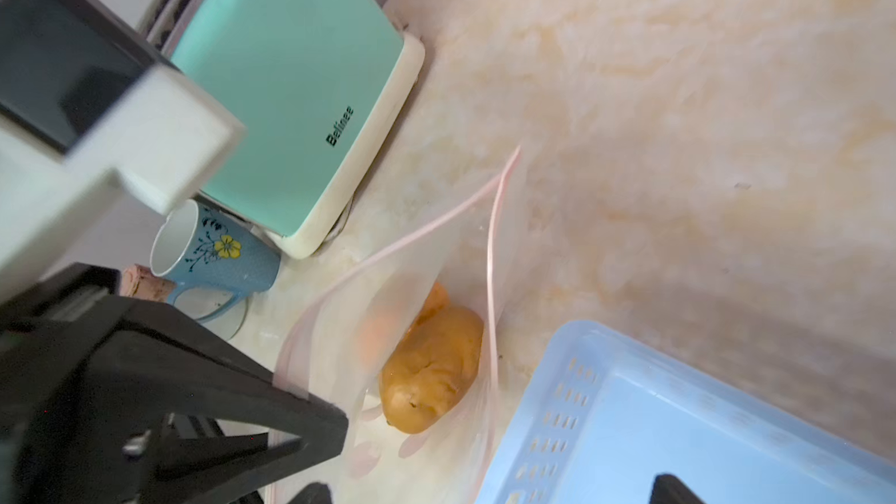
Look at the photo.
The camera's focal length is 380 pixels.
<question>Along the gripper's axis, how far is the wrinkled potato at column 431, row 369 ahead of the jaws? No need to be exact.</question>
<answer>Close to 13 centimeters.</answer>
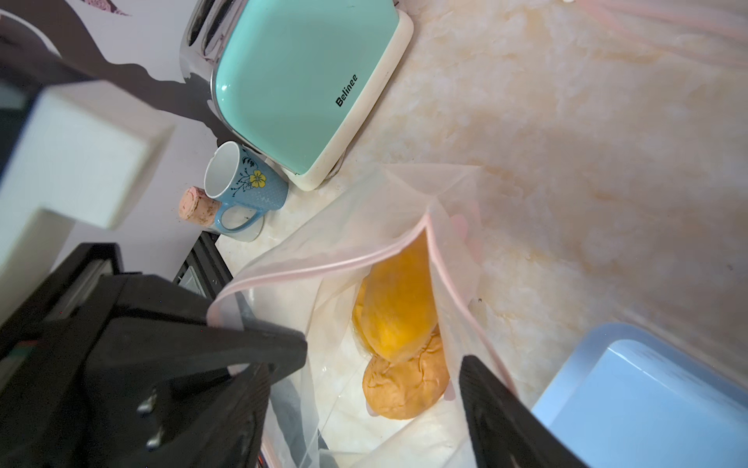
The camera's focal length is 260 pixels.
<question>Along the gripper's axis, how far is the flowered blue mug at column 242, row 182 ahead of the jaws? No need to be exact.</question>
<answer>Close to 28 centimeters.</answer>
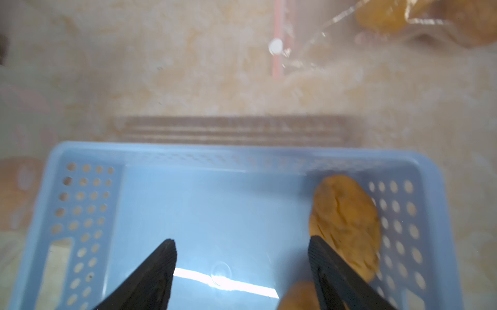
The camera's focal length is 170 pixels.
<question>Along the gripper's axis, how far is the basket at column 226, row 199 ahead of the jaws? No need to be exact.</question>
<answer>Close to 11 centimeters.</answer>
